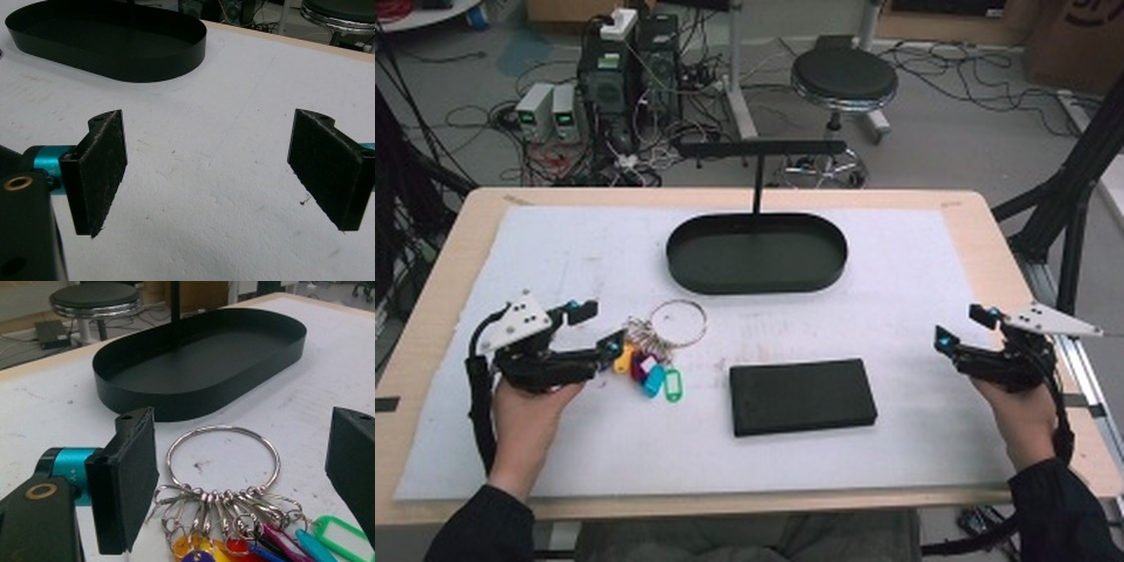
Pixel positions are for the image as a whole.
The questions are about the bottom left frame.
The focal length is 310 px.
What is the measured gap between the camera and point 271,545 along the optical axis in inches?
6.80

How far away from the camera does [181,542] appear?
0.184 metres

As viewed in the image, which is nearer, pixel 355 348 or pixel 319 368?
pixel 319 368

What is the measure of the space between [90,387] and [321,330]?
36.7 cm

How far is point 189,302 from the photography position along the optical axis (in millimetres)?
2614

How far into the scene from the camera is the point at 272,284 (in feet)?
4.442

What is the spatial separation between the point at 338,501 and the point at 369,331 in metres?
0.386

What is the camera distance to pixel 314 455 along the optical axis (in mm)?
244

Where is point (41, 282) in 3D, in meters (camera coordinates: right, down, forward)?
(-0.748, -0.716, 1.679)

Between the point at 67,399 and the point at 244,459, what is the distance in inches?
7.51

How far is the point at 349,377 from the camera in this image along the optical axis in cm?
35.2

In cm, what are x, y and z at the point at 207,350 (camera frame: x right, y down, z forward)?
(2.8, -9.7, 42.2)

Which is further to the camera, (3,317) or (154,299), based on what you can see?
(154,299)

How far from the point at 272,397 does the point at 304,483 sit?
120 mm

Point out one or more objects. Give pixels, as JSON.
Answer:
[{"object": "ring", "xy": [226, 458]}]

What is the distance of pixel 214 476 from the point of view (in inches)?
9.01

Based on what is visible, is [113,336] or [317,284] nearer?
[113,336]

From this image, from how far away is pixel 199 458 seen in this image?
246 millimetres
